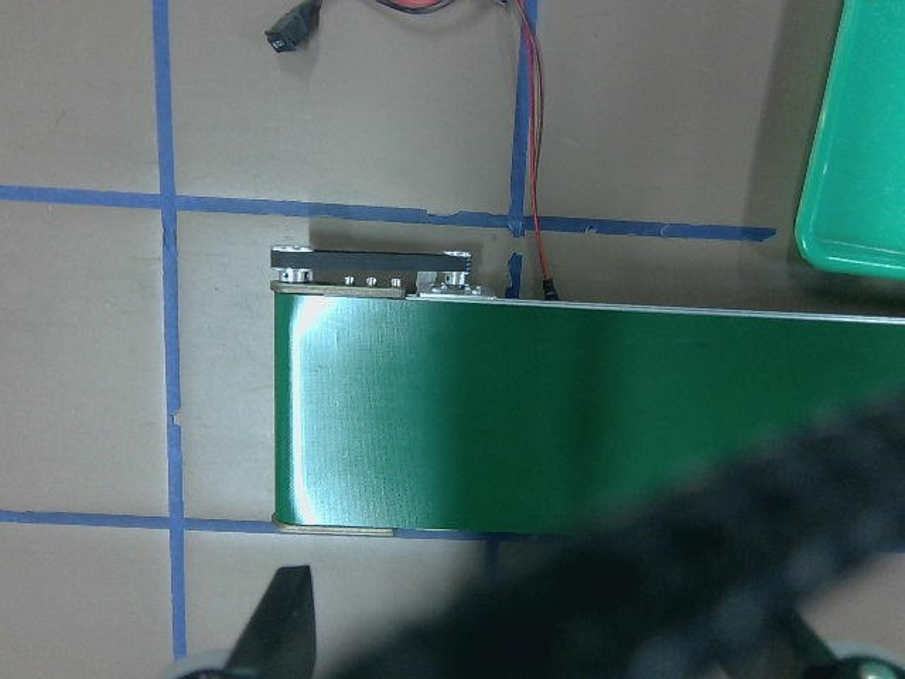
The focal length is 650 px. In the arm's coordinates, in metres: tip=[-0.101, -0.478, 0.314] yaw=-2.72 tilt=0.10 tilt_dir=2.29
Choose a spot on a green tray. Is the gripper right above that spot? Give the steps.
Green tray: at (850, 229)
Going straight down, the gripper lands at: (464, 355)
Gap right in the picture: about 0.280 m
Gap up in the picture: about 0.070 m
Picture right, in the arm's axes = (cos(yaw), sin(yaw)) = (cos(-2.72), sin(-2.72)) = (-0.912, -0.409)
Picture up, in the arm's axes = (-sin(yaw), cos(yaw)) = (0.409, -0.912)
Move = gap right * picture right + gap up * picture up = 0.280 * (-0.912, -0.409) + 0.070 * (0.409, -0.912) = (-0.227, -0.178) m
New position = tip + move = (-0.101, -0.478) + (-0.227, -0.178) = (-0.328, -0.656) m
Distance to move = sqrt((-0.227)^2 + (-0.178)^2) = 0.288 m
Lined up (within 0.02 m)? 0.288 >= 0.02, so no
